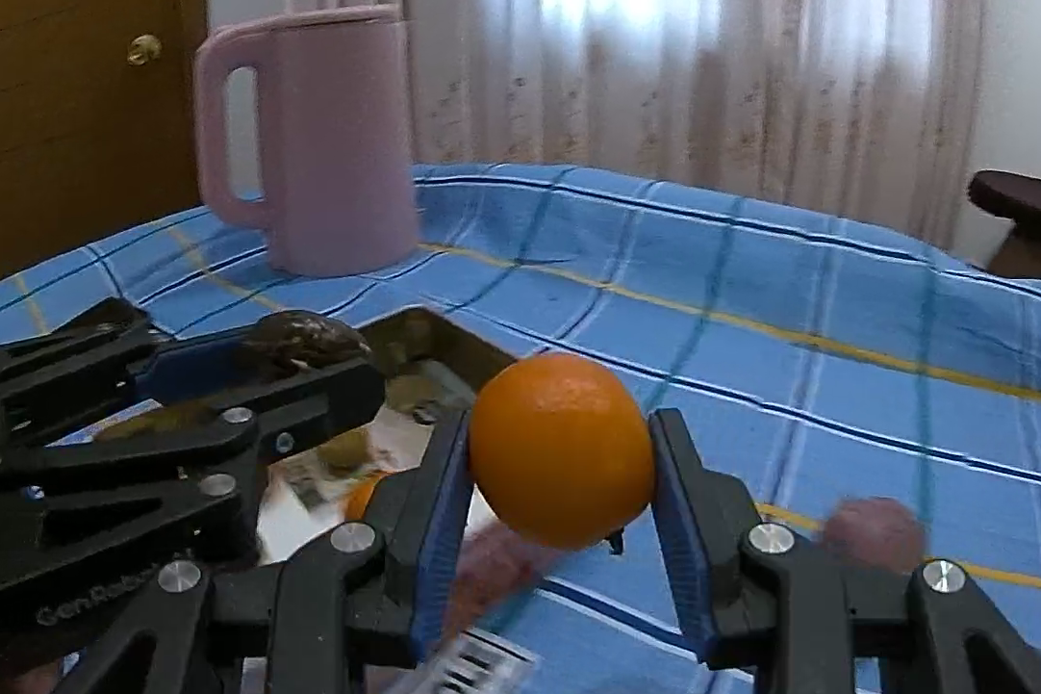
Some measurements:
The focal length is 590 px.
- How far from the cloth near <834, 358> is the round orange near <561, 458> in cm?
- Somewhere around 30.4 cm.
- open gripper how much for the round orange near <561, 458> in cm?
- My estimate is 3.4 cm.
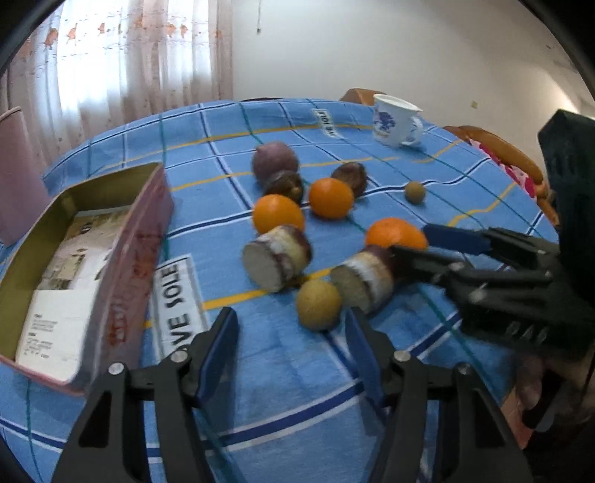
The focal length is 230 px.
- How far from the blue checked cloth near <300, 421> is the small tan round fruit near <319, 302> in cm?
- Somewhere around 6.1 cm.
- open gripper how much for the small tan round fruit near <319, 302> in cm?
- My estimate is 2.4 cm.
